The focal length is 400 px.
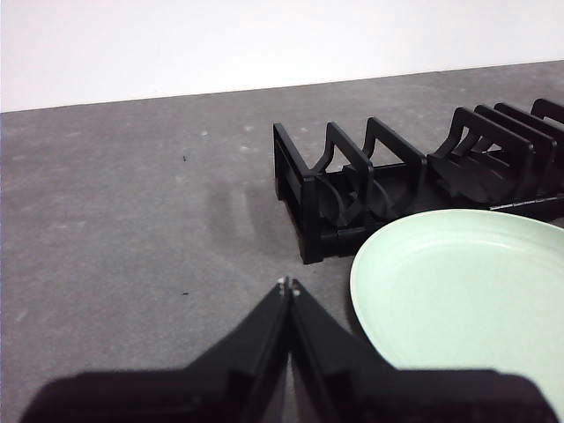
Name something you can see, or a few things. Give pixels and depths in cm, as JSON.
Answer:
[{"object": "green plate", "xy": [467, 300], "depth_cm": 28.3}]

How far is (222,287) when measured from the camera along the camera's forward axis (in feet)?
0.99

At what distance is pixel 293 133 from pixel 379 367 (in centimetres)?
50.4

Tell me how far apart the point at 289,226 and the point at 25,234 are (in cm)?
24.0

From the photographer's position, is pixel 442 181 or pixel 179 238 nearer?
pixel 179 238

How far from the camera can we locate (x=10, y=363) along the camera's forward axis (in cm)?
25.0

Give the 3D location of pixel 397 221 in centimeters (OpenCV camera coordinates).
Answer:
(8.9, 0.8, 32.6)

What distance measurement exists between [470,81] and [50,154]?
27.24 inches

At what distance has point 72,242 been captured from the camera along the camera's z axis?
356mm

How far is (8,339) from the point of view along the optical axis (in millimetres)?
266

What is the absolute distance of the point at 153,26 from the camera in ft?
2.19

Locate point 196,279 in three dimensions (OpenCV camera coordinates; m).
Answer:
(-0.071, 0.053, 0.310)

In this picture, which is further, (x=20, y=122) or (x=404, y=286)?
(x=20, y=122)

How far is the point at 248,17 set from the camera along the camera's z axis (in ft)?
2.26

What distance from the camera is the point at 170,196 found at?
419 mm

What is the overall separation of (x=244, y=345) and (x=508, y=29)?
0.93 meters

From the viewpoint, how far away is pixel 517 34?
0.81 metres

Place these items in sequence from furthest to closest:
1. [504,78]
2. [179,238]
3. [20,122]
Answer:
[504,78] → [20,122] → [179,238]
